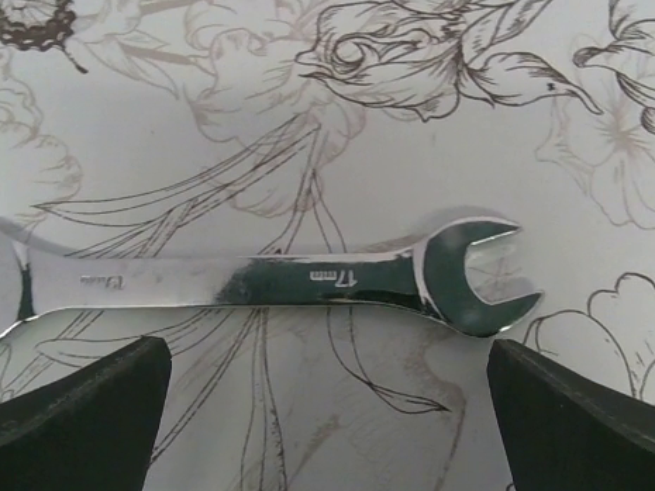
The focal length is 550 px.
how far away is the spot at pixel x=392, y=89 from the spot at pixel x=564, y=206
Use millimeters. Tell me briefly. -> Straight line: 63mm.
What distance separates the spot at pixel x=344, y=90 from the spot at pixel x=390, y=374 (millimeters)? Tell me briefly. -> About 89mm.
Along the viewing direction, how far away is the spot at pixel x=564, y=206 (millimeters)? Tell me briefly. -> Maybe 162mm.
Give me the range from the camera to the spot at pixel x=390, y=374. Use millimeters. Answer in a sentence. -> I'd estimate 155mm.
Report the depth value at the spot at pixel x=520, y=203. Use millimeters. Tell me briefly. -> Approximately 164mm.
